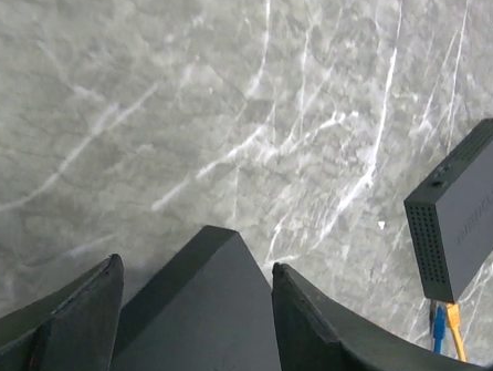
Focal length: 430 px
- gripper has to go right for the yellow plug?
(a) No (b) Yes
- (b) Yes
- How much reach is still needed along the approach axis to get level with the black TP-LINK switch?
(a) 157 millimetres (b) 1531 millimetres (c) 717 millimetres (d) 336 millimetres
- (a) 157 millimetres
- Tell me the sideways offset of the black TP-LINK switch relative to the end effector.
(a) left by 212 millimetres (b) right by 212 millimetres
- (b) right by 212 millimetres
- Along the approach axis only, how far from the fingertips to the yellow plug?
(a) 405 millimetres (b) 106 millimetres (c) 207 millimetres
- (b) 106 millimetres
